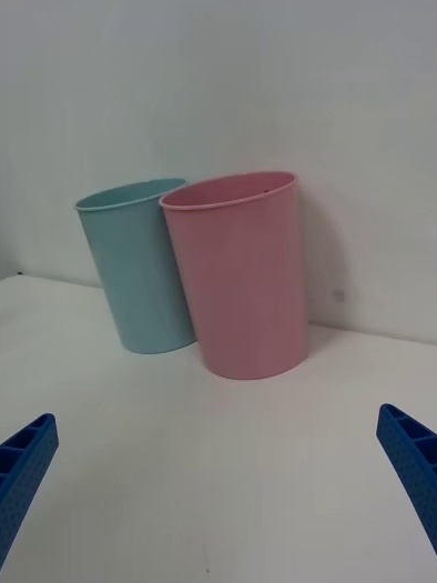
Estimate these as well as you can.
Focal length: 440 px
Where in the image do you see a light blue bin, and how far from the camera (in m)? (140,268), 0.573 meters
From where this photo was taken, how far away is pixel (11,113), in m? 0.856 meters.
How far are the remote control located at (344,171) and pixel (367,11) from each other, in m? Not in frame.
What is the true 3D distance from pixel (412,347) to pixel (37,431), in m? 0.502 meters.
Find a pink bin and give the pixel. (244,273)
